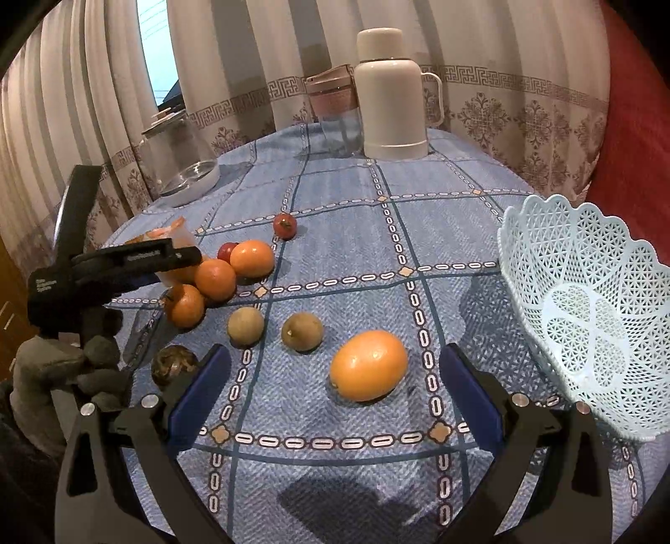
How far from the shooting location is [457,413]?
11.5 cm

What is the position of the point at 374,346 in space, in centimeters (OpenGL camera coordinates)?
(2.1, -3.7, -12.6)

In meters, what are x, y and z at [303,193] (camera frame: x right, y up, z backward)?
(-0.040, 0.114, -0.349)

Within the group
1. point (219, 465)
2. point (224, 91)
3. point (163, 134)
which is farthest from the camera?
point (224, 91)

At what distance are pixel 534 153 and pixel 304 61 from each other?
0.69m

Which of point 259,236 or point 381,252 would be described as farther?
point 259,236

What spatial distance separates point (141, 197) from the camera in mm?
575

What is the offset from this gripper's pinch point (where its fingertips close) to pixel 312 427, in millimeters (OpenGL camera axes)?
(-12, -50, 4)

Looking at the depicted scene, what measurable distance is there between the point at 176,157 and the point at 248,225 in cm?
33.5

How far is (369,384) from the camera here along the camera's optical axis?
119mm

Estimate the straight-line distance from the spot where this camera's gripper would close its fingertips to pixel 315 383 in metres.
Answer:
0.04

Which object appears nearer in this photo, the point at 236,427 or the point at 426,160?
the point at 236,427

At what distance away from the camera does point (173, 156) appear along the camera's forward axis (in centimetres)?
44.1

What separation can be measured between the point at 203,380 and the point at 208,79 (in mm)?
705

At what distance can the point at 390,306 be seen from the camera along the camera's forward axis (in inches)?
7.27

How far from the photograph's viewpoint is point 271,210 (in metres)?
0.33

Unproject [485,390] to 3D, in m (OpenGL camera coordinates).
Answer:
(0.051, -0.039, -0.068)

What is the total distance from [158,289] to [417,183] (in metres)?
0.35

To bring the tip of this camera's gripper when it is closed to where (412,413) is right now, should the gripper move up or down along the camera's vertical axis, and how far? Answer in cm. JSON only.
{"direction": "down", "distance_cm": 4.1}

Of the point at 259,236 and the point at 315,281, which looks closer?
the point at 315,281

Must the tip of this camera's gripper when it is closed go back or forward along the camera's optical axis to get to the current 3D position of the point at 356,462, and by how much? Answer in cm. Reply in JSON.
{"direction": "back", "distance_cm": 2.3}

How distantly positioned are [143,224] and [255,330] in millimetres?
428

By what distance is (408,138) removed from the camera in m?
0.38

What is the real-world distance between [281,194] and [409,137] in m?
0.24

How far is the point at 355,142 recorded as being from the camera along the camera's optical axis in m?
0.45

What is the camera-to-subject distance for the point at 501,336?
0.471ft

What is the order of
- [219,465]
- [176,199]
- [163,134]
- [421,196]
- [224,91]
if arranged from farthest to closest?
[224,91] > [176,199] > [163,134] > [421,196] > [219,465]
